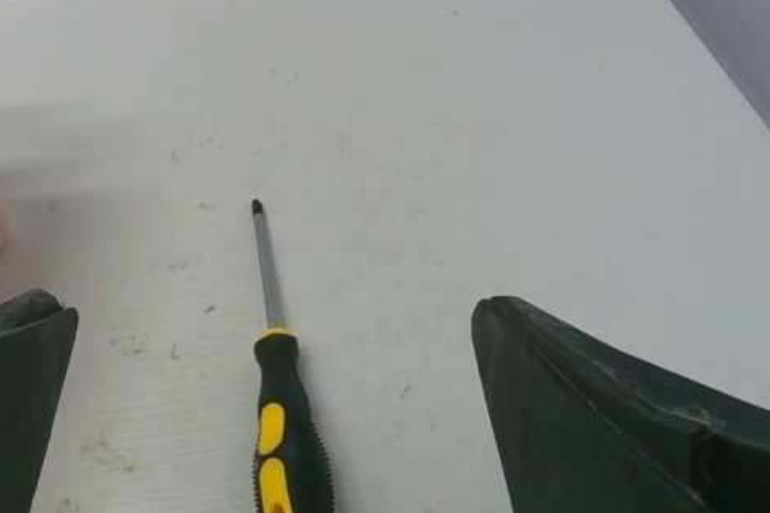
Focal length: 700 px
How far is the screwdriver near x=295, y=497 from me, looking through this camera, in millimetres? Leave out the unit.

250

How far must the arm move sideways so the gripper is aligned with the screwdriver, in millimetres?

8 right

